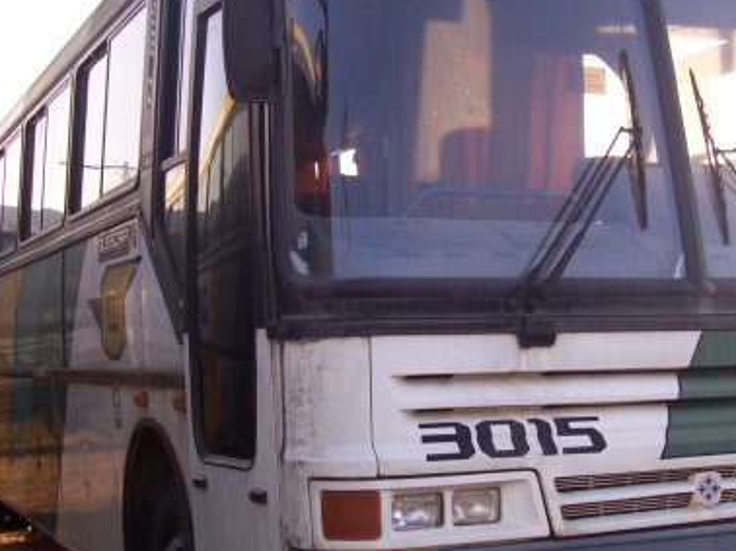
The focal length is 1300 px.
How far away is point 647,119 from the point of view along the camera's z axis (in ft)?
14.3

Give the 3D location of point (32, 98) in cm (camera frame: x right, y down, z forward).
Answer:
(-222, -117, 875)

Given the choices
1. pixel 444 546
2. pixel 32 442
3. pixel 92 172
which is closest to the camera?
pixel 444 546

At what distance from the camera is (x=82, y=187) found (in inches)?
270

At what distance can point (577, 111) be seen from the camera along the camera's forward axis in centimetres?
435

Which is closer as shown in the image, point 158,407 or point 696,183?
point 696,183

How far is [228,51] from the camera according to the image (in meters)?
3.93

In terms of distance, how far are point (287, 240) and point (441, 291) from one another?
49 cm

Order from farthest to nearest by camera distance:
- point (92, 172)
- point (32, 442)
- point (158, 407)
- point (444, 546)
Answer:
point (32, 442) > point (92, 172) > point (158, 407) > point (444, 546)

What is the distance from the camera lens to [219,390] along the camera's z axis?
442cm

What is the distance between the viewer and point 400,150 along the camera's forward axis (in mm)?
4133

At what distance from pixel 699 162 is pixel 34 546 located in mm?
7309

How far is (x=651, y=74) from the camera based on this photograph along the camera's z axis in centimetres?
439

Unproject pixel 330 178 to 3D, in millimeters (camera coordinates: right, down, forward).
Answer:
(-115, -297, 3990)

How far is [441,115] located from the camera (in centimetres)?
423

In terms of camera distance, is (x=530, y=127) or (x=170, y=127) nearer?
(x=530, y=127)

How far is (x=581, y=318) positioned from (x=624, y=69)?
3.18 feet

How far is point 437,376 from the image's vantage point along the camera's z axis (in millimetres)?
3830

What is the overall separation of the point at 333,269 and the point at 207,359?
849mm

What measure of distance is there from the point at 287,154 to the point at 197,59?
1.04 m

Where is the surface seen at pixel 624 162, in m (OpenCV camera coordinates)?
(0.85, -0.37, 4.26)

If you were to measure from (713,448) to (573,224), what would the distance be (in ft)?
2.82

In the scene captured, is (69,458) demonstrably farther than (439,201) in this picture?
Yes
